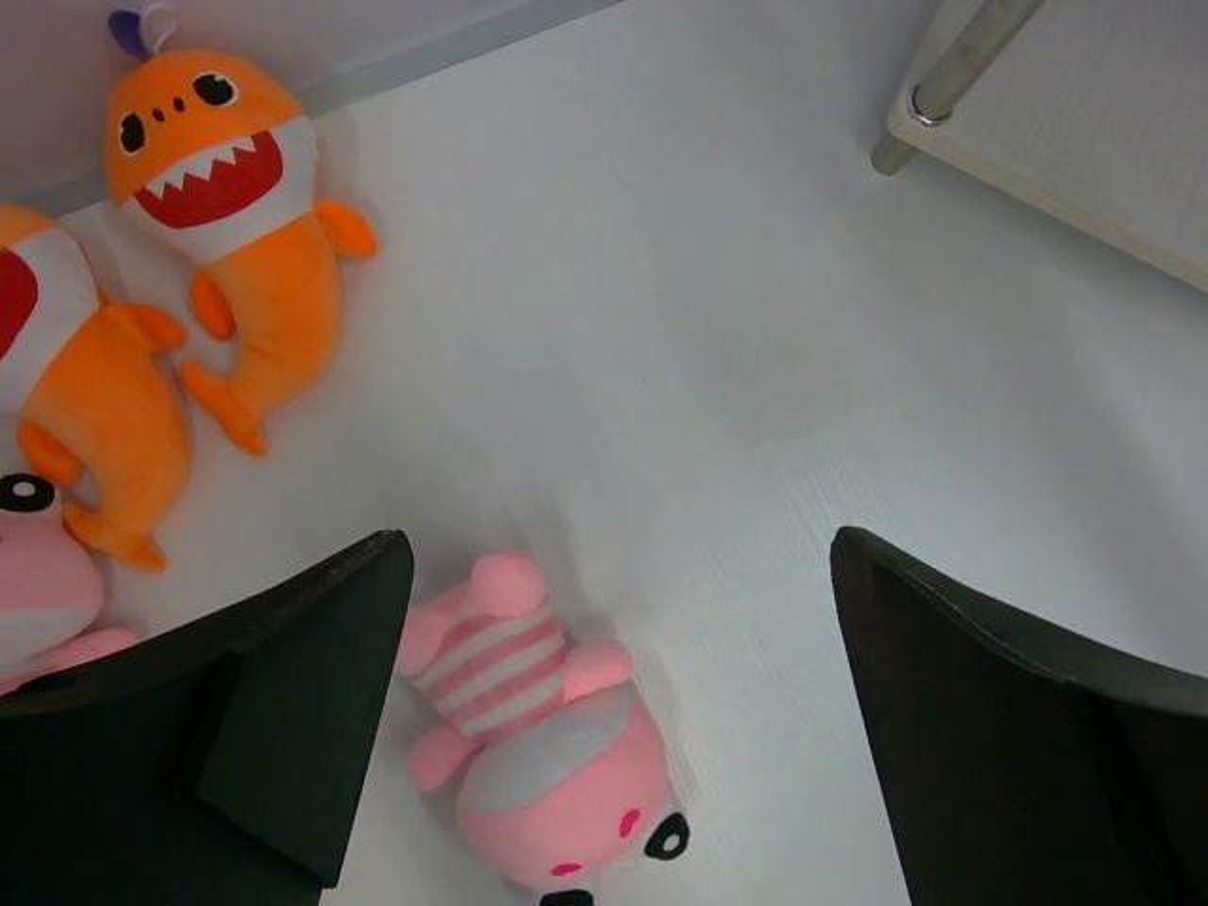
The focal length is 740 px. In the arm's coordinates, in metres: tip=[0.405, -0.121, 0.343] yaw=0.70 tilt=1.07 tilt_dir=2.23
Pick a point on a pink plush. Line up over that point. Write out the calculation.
Pink plush: at (563, 793)
Where the gripper would land: (589, 586)
Gap right in the picture ≈ -0.015 m
Gap up in the picture ≈ -0.104 m
Picture right, in the arm's axes = (cos(yaw), sin(yaw)) = (cos(0.70), sin(0.70)) = (0.765, 0.644)
Picture up, in the arm's axes = (-sin(yaw), cos(yaw)) = (-0.644, 0.765)
Move = gap right × picture right + gap up × picture up = -0.015 × (0.765, 0.644) + (-0.104) × (-0.644, 0.765) = (0.056, -0.089) m
New position = tip + move = (0.405, -0.121) + (0.056, -0.089) = (0.461, -0.210) m
Distance to move = √(0.056² + (-0.089)²) = 0.105 m
Lined up already (within 0.02 m)? 0.105 ≥ 0.02, so no
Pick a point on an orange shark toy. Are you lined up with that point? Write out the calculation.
Orange shark toy: at (212, 150)
Where the gripper would land: (589, 586)
Gap right in the picture ≈ -0.208 m
Gap up in the picture ≈ 0.227 m
Picture right, in the arm's axes = (cos(yaw), sin(yaw)) = (cos(0.70), sin(0.70)) = (0.765, 0.644)
Picture up, in the arm's axes = (-sin(yaw), cos(yaw)) = (-0.644, 0.765)
Move = gap right × picture right + gap up × picture up = -0.208 × (0.765, 0.644) + 0.227 × (-0.644, 0.765) = (-0.305, 0.040) m
New position = tip + move = (0.405, -0.121) + (-0.305, 0.040) = (0.100, -0.081) m
Distance to move = √((-0.305)² + 0.040²) = 0.308 m
Lined up (within 0.02 m)? 0.308 ≥ 0.02, so no
